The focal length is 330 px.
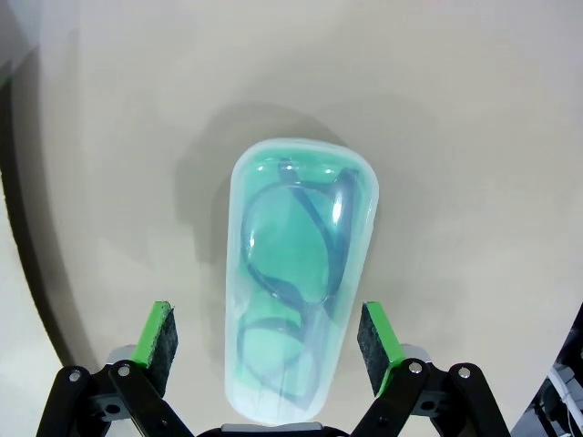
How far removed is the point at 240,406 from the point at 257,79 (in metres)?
0.199

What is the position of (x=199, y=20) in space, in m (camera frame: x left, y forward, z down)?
(0.041, 0.125, -0.092)

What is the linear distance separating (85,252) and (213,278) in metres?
0.083

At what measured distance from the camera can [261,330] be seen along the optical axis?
16.4cm

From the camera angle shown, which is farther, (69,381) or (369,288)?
(369,288)

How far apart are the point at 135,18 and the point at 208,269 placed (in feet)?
0.444

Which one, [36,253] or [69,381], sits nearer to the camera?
[69,381]

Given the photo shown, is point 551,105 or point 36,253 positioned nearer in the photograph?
point 551,105

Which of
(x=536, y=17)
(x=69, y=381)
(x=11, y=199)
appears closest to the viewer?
(x=69, y=381)

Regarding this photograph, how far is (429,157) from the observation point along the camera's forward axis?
14.7 cm

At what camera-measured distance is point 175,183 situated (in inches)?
6.09

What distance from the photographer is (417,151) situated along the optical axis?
0.147 metres

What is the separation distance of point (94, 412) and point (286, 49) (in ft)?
0.524

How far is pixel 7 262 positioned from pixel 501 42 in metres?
0.292

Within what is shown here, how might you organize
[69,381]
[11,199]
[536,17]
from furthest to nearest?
[11,199] → [536,17] → [69,381]

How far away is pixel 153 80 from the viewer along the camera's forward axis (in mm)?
135

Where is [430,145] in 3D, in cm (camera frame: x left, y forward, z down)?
(-6.6, 14.5, -3.8)

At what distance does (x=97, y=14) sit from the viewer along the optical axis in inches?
4.72

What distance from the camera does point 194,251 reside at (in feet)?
0.554

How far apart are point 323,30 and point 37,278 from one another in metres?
0.234

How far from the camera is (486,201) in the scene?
0.510 ft

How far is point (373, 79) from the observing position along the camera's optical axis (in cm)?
13.5

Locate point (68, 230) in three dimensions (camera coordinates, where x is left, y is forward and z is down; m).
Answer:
(0.134, 0.166, 0.004)
